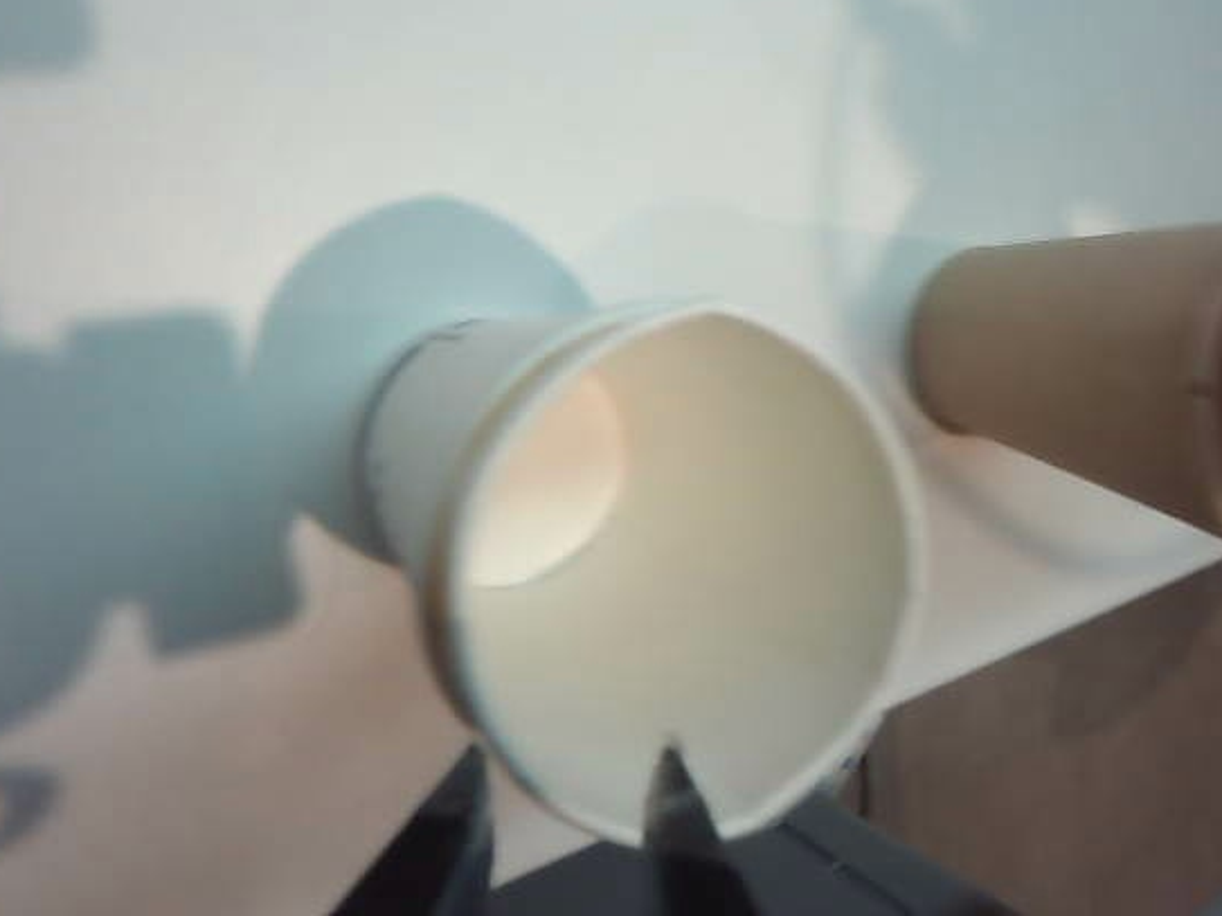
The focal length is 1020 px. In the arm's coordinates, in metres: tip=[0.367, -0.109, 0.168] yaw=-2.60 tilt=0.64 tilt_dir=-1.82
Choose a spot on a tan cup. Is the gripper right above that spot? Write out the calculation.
Tan cup: at (1180, 365)
Spot straight below the gripper: (456, 658)
Offset right in the picture ≈ 0.148 m
Offset up in the picture ≈ 0.036 m
Picture right, in the arm's axes = (cos(yaw), sin(yaw)) = (cos(-2.60), sin(-2.60)) = (-0.857, -0.516)
Picture up, in the arm's axes = (-sin(yaw), cos(yaw)) = (0.516, -0.857)
Move = offset right * picture right + offset up * picture up = 0.148 * (-0.857, -0.516) + 0.036 * (0.516, -0.857) = (-0.108, -0.107) m
Target = tip + move = (0.367, -0.109) + (-0.108, -0.107) = (0.259, -0.216) m
Distance to move = sqrt((-0.108)^2 + (-0.107)^2) = 0.152 m
Lined up (within 0.02 m)? 0.152 >= 0.02, so no
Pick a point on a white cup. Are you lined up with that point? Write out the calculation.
White cup: at (649, 516)
Spot straight below the gripper: (456, 658)
Offset right in the picture ≈ 0.069 m
Offset up in the picture ≈ -0.003 m
Picture right, in the arm's axes = (cos(yaw), sin(yaw)) = (cos(-2.60), sin(-2.60)) = (-0.857, -0.516)
Picture up, in the arm's axes = (-sin(yaw), cos(yaw)) = (0.516, -0.857)
Move = offset right * picture right + offset up * picture up = 0.069 * (-0.857, -0.516) + (-0.003) * (0.516, -0.857) = (-0.061, -0.033) m
Target = tip + move = (0.367, -0.109) + (-0.061, -0.033) = (0.306, -0.142) m
Distance to move = sqrt((-0.061)^2 + (-0.033)^2) = 0.069 m
Lined up (within 0.02 m)? 0.069 >= 0.02, so no
